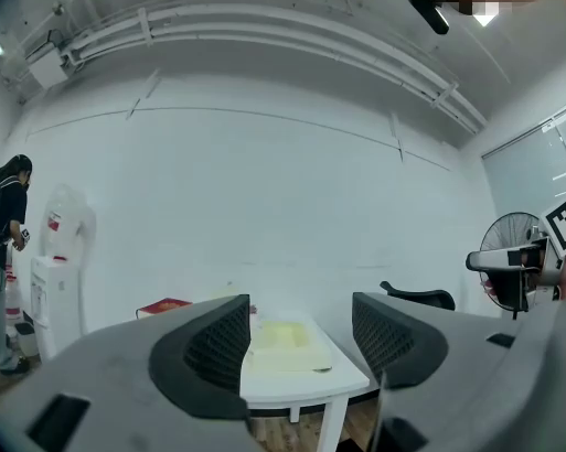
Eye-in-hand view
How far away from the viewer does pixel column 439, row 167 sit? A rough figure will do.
133 centimetres

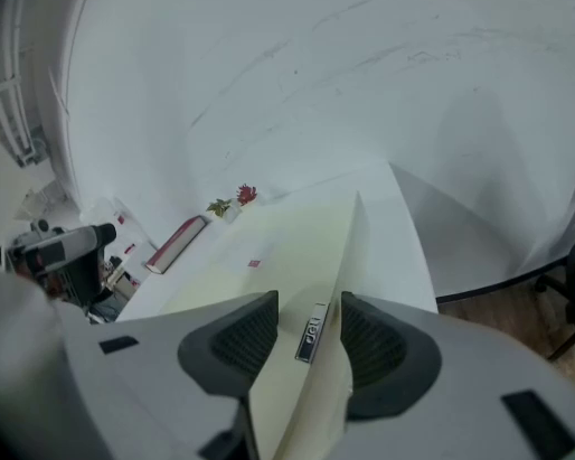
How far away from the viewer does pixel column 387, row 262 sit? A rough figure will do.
17 centimetres

